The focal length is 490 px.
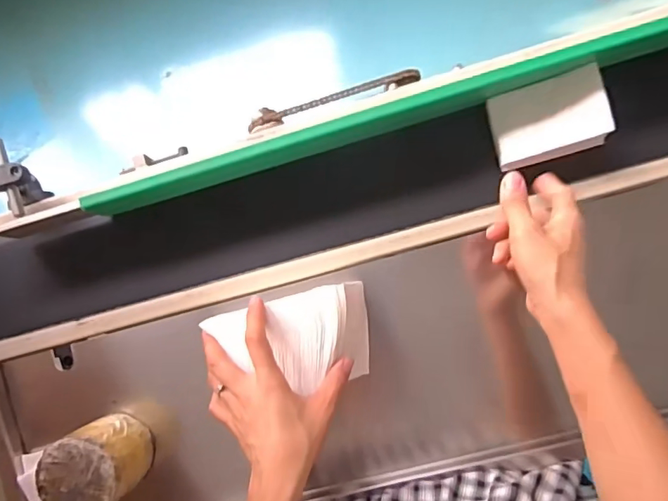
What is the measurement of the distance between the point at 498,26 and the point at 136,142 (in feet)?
5.236

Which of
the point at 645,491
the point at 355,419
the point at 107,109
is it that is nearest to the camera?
the point at 645,491

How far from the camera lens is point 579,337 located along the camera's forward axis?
1.319ft

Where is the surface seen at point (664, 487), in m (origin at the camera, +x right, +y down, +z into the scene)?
(0.234, 0.170, 0.350)

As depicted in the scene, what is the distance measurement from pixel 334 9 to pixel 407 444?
2.028 metres

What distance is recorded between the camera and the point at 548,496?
420mm

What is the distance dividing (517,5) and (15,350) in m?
2.102

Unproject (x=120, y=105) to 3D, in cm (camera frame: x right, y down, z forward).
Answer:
(-92.3, -61.1, 215.2)

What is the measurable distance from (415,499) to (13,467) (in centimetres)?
43.9

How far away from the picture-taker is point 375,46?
7.544 feet

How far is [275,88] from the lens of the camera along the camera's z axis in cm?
241.3

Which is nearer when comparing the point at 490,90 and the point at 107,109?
the point at 490,90

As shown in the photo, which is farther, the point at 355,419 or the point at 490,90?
the point at 355,419

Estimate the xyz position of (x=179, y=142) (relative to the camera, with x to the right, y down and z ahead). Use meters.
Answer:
(-0.756, -0.509, 2.426)

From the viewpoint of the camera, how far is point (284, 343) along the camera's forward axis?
1.508ft

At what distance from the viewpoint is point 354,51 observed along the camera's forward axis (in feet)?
7.584

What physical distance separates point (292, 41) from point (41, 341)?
2019 mm

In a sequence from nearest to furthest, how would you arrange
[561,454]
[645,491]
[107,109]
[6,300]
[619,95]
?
[645,491] → [561,454] → [6,300] → [619,95] → [107,109]

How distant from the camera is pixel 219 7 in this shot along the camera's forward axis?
2127 mm

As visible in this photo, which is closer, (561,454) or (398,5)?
(561,454)

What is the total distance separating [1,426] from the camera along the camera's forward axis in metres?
0.504

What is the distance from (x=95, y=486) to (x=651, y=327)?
0.604m

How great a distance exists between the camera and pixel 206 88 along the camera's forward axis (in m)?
2.330
